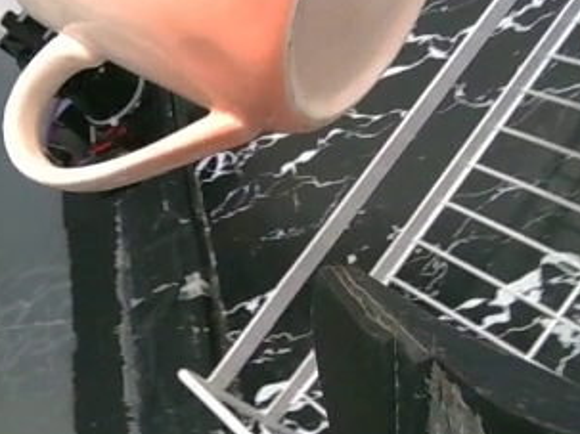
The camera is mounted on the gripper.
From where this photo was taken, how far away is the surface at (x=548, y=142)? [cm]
46.0
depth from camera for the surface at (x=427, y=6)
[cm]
57.3
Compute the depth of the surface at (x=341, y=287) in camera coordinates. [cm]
13.1
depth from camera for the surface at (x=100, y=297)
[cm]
58.2
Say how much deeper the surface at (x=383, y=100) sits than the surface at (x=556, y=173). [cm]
8.6
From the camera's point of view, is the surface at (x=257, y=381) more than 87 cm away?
no
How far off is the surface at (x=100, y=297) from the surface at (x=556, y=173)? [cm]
33.6
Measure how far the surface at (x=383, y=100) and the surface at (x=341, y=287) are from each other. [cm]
43.3
